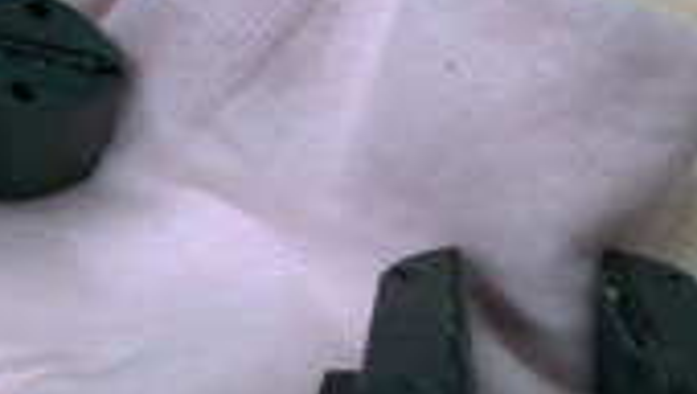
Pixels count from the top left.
| the spot at pixel (96,67) farther than the spot at pixel (535,240) by | 0.029 meters |
| depth reading for the spot at pixel (268,137) | 0.103 meters |
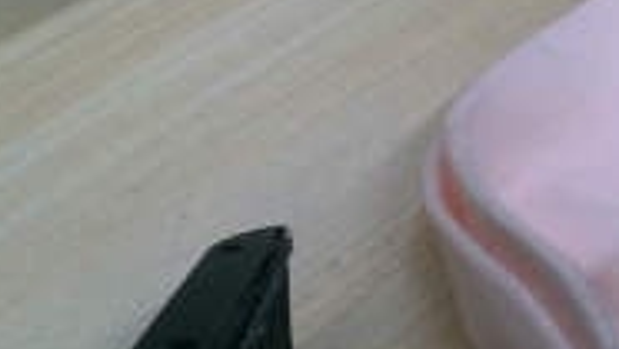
| depth reading for the spot at pixel (94,221) | 0.128 meters |
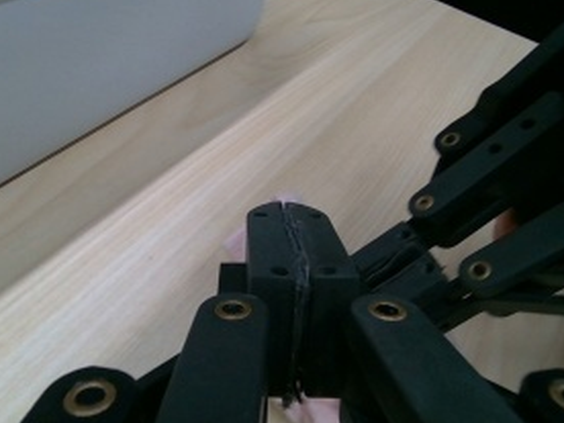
| depth reading for the spot at pixel (142,137) | 0.211 meters |
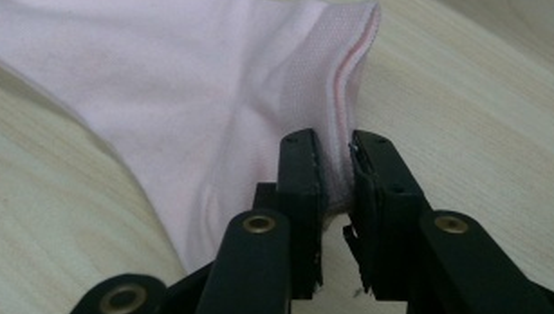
| depth reading for the spot at pixel (242,110) | 0.127 meters |
